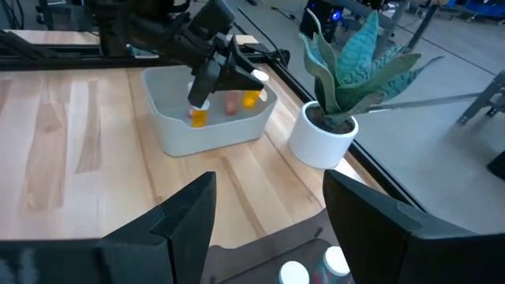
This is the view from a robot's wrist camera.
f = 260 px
Query: Starting at the gripper's fingertips, how far do you go along each camera axis (x right, y down, z forward) to get to the bottle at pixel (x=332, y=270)? Answer in cm as x, y, z.
Result: [6.6, 10.3, 13.0]
